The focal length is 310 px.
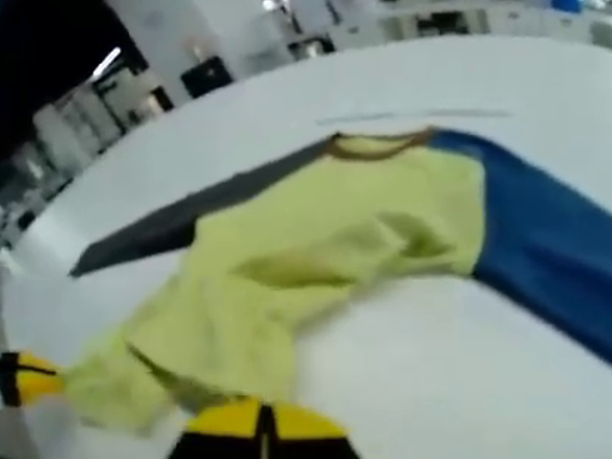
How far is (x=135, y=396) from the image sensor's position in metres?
0.19

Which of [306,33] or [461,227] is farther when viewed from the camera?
[306,33]

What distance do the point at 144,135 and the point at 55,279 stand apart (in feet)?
3.19

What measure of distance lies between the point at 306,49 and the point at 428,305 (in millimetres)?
3832

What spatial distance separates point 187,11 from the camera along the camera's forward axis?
2.10 metres

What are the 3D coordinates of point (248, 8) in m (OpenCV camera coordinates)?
(-0.470, -2.229, 2.496)

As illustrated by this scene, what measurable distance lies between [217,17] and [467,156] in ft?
9.33

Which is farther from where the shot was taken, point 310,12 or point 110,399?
point 310,12

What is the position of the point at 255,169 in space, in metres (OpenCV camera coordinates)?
(-0.068, -0.084, 0.423)

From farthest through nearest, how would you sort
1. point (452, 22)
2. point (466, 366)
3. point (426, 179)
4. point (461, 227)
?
point (452, 22), point (426, 179), point (461, 227), point (466, 366)

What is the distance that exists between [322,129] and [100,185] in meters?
0.81

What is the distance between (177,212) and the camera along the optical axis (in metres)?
0.41

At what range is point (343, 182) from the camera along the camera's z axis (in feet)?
1.03

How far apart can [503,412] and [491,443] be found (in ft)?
0.06

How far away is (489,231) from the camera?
202mm

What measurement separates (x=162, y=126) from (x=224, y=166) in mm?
910

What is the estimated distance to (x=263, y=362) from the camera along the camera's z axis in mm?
166

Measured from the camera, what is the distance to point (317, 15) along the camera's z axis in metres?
1.96

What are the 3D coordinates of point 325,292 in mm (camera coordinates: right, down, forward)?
(14, 43, 212)

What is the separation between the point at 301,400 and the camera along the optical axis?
0.539 feet

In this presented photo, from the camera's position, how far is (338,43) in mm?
2041

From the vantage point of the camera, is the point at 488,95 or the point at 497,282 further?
the point at 488,95

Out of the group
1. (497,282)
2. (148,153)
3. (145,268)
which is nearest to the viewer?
(497,282)
